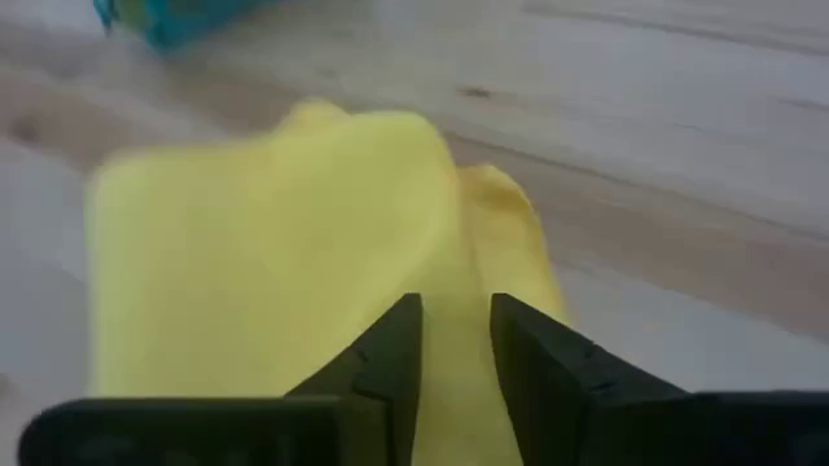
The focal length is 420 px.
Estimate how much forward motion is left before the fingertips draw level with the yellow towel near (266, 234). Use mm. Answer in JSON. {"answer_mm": 39}
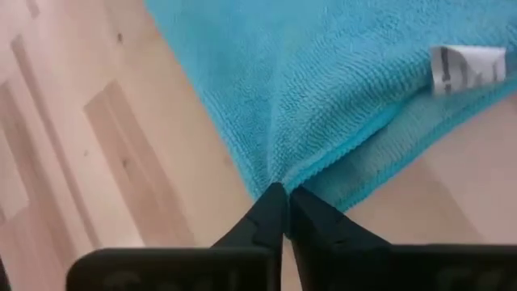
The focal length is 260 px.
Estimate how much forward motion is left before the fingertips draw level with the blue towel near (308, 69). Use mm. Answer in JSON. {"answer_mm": 42}
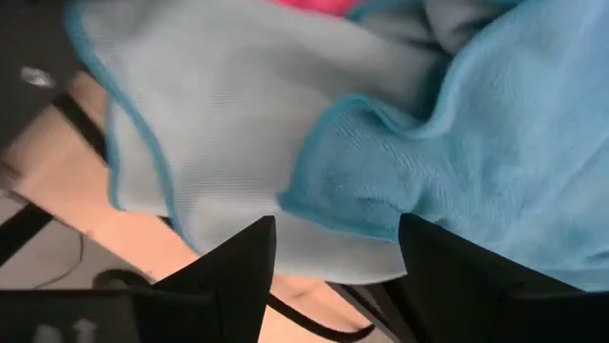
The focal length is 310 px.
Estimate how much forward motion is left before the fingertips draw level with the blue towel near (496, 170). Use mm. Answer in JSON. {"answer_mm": 31}
